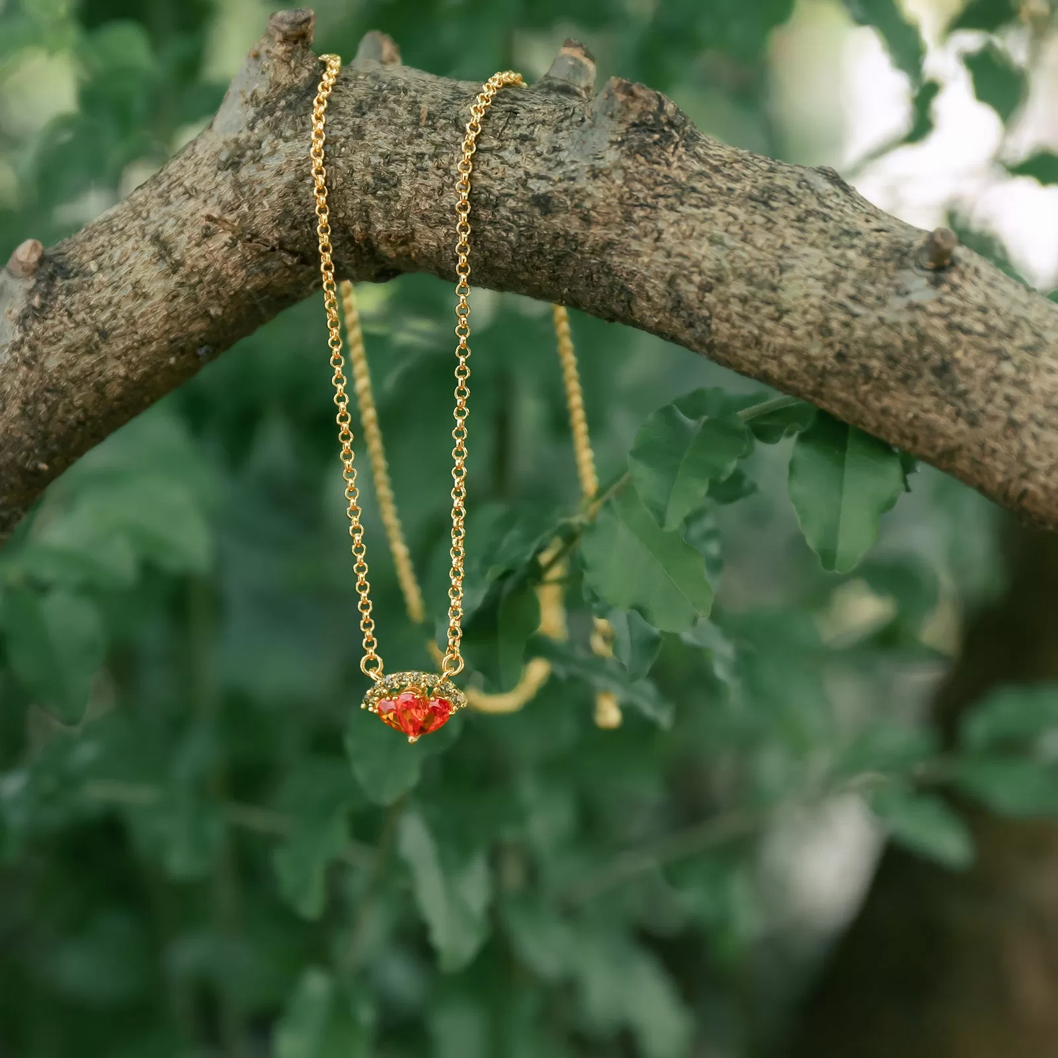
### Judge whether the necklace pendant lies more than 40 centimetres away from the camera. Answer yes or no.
no

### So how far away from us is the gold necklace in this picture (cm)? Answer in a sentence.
In this image, the depth of the gold necklace is roughly 19.4 centimetres.

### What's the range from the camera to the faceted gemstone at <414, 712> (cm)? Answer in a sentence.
The faceted gemstone at <414, 712> lies at roughly 19.3 centimetres from the camera.

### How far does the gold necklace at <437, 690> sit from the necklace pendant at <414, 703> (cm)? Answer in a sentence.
distance from the necklace pendant at <414, 703> to the gold necklace at <437, 690> is roughly 0.3 centimetres

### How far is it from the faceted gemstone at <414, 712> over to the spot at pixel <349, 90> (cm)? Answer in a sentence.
Between the faceted gemstone at <414, 712> and the spot at pixel <349, 90>, the distance is 6.8 centimetres.

